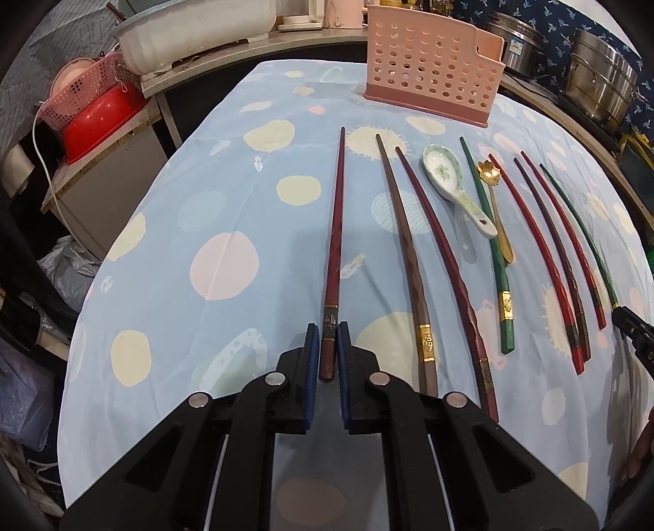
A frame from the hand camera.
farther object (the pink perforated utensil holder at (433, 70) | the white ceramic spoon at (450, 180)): The pink perforated utensil holder.
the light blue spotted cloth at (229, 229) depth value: 6in.
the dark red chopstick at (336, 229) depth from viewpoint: 6in.
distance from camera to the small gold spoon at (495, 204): 7in.
